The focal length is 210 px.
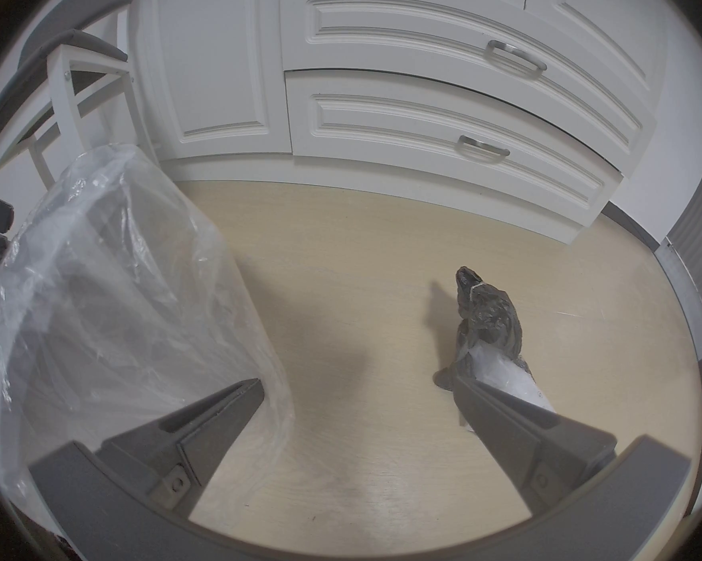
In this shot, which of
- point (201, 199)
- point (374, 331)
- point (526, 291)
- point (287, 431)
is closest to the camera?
point (287, 431)

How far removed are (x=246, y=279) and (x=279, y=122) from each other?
340 millimetres

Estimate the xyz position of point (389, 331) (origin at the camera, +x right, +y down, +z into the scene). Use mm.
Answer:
(52, 68, 273)

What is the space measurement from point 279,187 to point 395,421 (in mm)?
540

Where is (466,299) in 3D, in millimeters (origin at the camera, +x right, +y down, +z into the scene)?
(137, 23, 224)

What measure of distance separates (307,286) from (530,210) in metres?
0.547

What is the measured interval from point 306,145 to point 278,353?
0.414 metres

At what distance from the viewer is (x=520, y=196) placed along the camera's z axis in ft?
1.215

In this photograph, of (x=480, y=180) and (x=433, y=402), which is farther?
(x=480, y=180)

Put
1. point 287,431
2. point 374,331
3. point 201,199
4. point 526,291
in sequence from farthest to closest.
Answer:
point 201,199
point 526,291
point 374,331
point 287,431

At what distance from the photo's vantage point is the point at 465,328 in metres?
0.221

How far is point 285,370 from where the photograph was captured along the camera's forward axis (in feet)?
0.773

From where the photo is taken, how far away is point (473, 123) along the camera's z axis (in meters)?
0.291

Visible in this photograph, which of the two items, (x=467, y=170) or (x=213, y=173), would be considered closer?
(x=467, y=170)

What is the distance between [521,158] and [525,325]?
1.087 ft

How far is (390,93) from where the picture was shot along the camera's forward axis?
28.7 cm

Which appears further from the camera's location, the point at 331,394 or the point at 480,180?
the point at 480,180

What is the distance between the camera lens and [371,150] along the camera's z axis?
0.384m

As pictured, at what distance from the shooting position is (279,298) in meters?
0.298

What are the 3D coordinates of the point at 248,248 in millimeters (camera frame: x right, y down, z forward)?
(-190, -59, 356)

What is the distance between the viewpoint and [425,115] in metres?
0.306

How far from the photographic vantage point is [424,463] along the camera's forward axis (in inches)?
6.84

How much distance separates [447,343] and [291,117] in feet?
1.646
